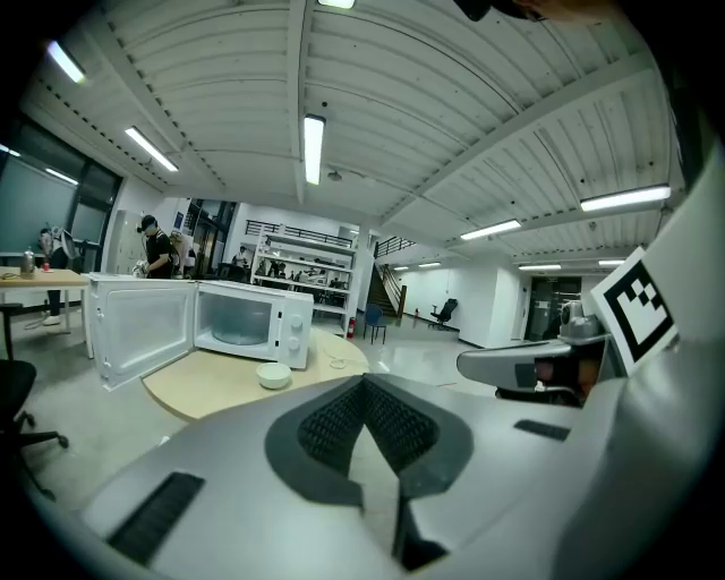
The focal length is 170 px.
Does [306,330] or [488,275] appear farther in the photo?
[488,275]

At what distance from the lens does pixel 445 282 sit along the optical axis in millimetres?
5500

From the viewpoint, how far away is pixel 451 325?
5.136 meters

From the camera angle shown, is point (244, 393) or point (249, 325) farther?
point (249, 325)

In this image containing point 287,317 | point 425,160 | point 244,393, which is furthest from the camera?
point 425,160

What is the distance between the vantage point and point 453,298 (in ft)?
16.977

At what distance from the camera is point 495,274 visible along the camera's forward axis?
13.139 ft

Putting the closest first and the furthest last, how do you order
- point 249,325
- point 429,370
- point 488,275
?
point 249,325 < point 429,370 < point 488,275

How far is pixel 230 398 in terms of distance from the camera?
12.97 inches

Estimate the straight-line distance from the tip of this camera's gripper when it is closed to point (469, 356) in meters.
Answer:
0.097

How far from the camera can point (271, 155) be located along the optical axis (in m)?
2.060

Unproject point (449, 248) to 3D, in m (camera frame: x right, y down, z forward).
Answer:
(2.477, -1.173, 4.473)

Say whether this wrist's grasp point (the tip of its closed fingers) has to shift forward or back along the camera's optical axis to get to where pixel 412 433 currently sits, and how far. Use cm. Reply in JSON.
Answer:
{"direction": "back", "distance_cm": 4.9}

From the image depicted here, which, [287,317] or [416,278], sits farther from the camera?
[416,278]

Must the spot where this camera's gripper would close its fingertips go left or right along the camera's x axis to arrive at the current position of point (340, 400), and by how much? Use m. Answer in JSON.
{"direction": "left", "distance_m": 0.019}

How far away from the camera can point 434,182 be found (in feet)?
7.049

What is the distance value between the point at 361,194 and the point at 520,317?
585.9 centimetres

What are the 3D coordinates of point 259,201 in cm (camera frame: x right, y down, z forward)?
(-226.3, -199.4, 326.4)

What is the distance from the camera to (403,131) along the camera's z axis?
4.953 ft

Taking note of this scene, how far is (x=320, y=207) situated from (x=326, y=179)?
98.5 cm

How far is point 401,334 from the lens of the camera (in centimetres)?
438.2

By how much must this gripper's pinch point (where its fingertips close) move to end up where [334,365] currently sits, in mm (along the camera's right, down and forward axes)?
(-117, 255, 555)

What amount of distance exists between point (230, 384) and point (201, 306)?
12.89 inches

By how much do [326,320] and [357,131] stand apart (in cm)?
370.4

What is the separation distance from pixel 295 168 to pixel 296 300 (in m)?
2.577

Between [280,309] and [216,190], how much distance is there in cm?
431.4

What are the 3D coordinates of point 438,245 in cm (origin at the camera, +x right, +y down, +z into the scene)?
(216.6, -125.6, 447.9)
